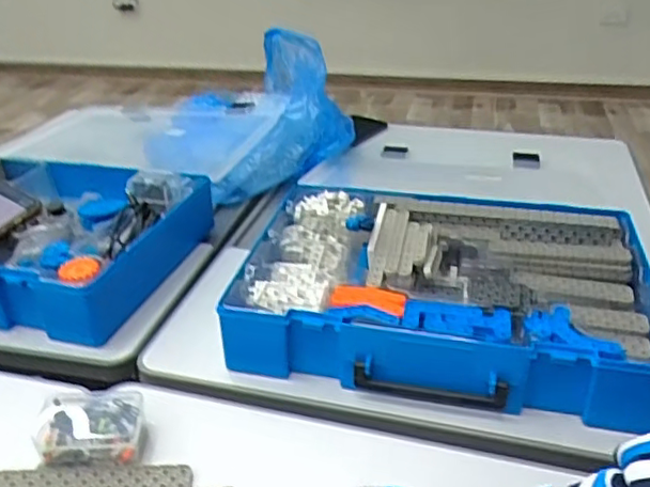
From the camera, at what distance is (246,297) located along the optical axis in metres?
0.559

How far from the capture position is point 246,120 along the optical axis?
1.001m

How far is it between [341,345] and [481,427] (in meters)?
0.126

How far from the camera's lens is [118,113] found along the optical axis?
111.1 centimetres

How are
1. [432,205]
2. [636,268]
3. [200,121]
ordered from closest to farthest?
[636,268] → [432,205] → [200,121]

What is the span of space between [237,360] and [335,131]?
0.451 m

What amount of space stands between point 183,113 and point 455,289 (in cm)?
61.8

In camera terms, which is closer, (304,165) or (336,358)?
(336,358)

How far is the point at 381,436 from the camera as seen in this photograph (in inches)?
19.84

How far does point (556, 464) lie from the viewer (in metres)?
0.482

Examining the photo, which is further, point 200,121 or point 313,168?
point 200,121

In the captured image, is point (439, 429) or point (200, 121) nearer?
point (439, 429)

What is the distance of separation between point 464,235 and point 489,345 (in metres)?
0.192

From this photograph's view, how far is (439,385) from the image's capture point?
516 millimetres

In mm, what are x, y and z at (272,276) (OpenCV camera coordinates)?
(-49, 30, 606)

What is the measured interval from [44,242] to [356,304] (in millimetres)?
338

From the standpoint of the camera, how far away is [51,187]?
0.848 meters

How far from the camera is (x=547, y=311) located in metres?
0.538

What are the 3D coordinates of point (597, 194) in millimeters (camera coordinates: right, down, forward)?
(412, -74, 1001)

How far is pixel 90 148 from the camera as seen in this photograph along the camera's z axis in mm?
1120

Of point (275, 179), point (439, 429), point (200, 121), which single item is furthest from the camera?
point (200, 121)

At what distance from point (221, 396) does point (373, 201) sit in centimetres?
28.9

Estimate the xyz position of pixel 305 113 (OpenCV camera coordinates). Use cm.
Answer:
(-2.8, -18.3, 91.5)
